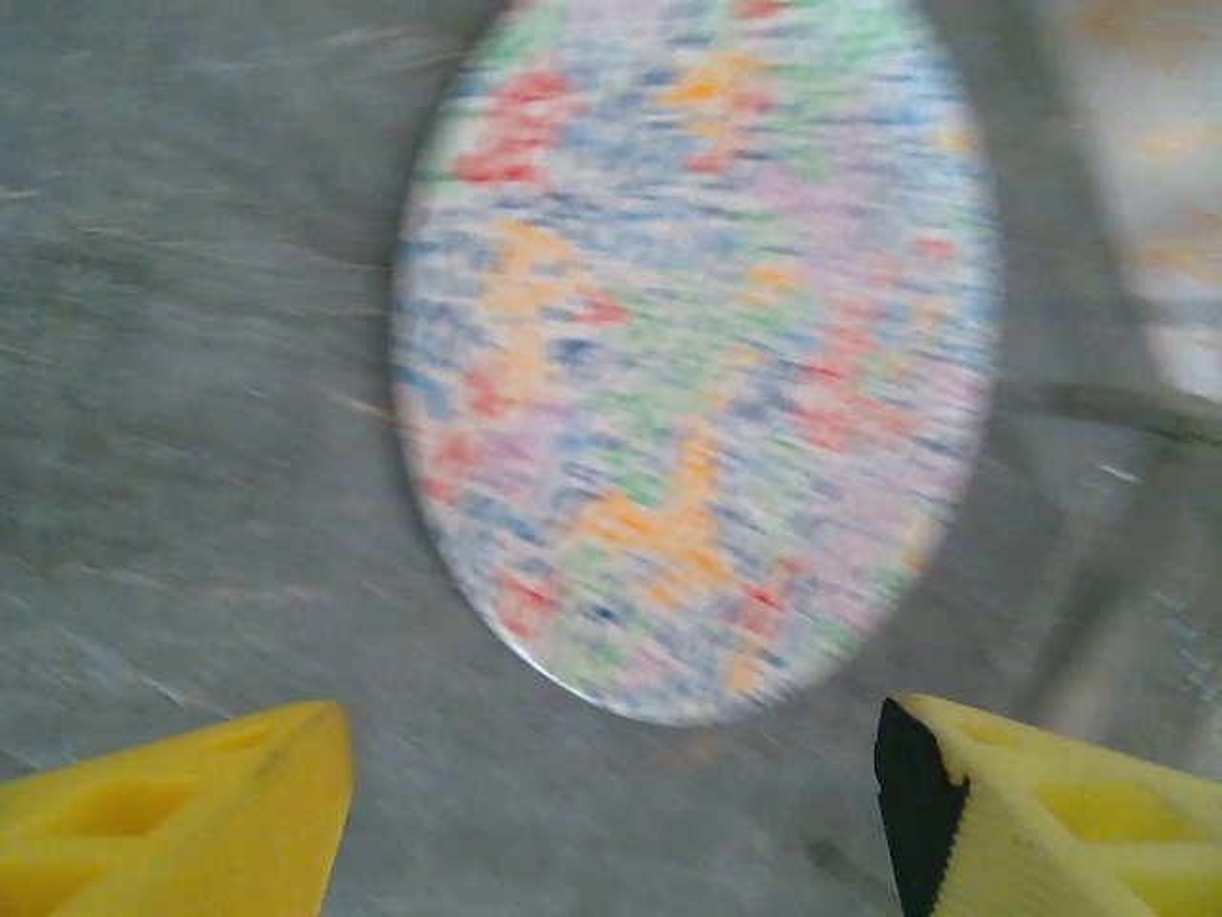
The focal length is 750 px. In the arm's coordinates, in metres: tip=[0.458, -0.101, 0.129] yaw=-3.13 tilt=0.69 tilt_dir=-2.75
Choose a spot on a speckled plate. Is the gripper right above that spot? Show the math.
Speckled plate: pixel (697, 297)
Spot straight below the gripper: (328, 524)
Gap right in the image ≈ 0.107 m
Gap up in the image ≈ 0.054 m
Image right, in the arm's axes = (cos(yaw), sin(yaw)) = (cos(-3.13), sin(-3.13)) = (-1.000, -0.012)
Image up, in the arm's axes = (-sin(yaw), cos(yaw)) = (0.012, -1.000)
Move = gap right × image right + gap up × image up = 0.107 × (-1.000, -0.012) + 0.054 × (0.012, -1.000) = (-0.106, -0.055) m
New position = tip + move = (0.458, -0.101) + (-0.106, -0.055) = (0.352, -0.156) m
Length of the move = √((-0.106)² + (-0.055)²) = 0.119 m
Lined up (within 0.02 m)? 0.119 ≥ 0.02, so no
